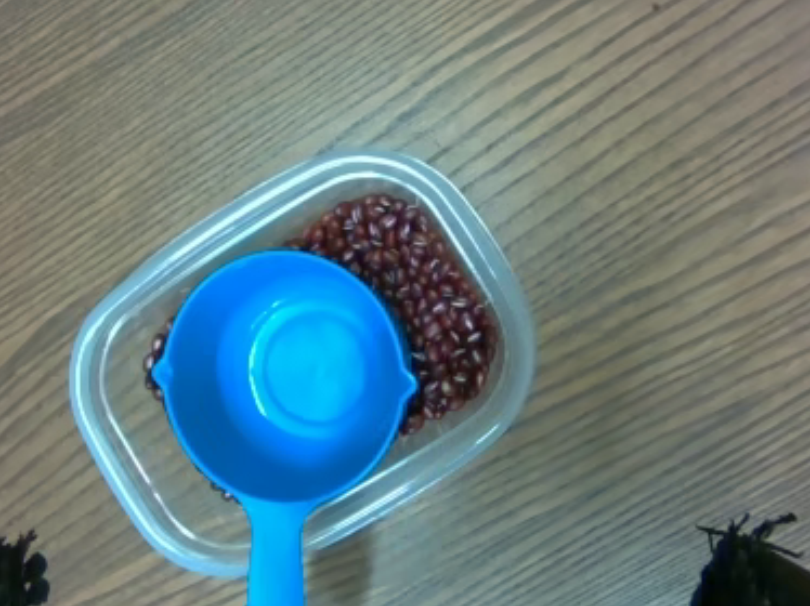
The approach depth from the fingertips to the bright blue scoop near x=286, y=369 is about 6.5 inches.
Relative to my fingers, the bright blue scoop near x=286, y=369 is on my left.
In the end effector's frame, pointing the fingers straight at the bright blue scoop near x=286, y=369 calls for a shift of 1.2 inches to the left and 2.4 inches down.
